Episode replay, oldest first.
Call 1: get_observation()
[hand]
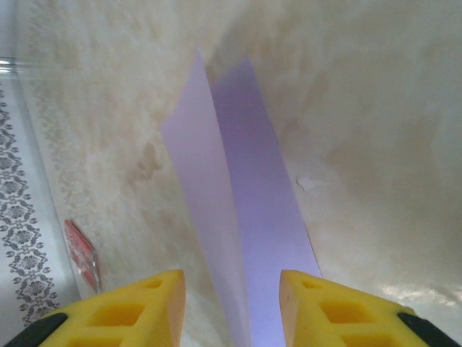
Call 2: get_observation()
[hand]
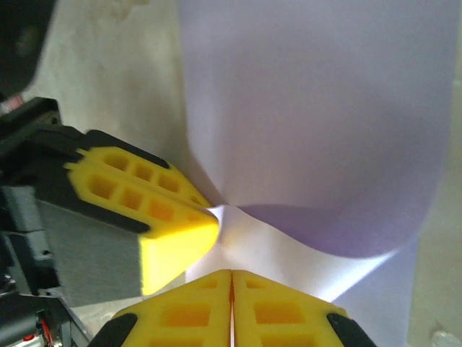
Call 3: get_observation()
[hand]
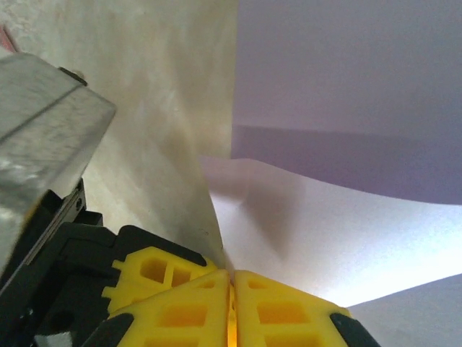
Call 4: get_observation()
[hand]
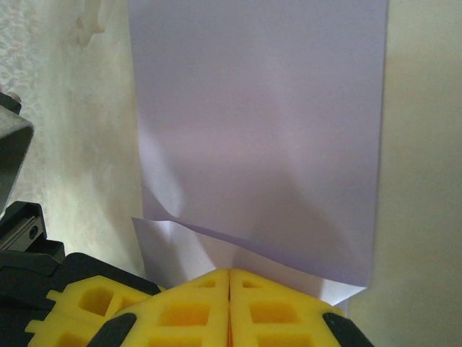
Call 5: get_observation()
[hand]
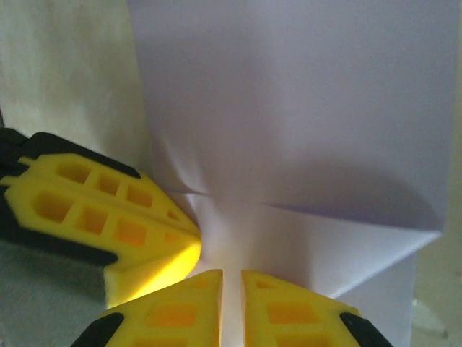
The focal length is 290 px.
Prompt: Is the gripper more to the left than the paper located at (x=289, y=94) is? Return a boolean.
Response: True

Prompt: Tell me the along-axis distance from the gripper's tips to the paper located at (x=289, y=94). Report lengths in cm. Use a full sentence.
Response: Counting only the direction the gripper points, the paper located at (x=289, y=94) is ahead of the jaw tips by 1.4 centimeters.

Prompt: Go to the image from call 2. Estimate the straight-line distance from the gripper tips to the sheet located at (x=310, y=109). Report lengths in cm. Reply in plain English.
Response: Distance from the fingertips to the sheet located at (x=310, y=109): 6.4 centimeters.

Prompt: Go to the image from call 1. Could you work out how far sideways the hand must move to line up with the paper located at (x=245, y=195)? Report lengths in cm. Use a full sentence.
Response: Seen from the wrist camera, the paper located at (x=245, y=195) is offset from the fingertips by 0.8 centimeters to the right.

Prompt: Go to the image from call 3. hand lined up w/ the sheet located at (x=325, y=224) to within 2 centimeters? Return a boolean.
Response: False

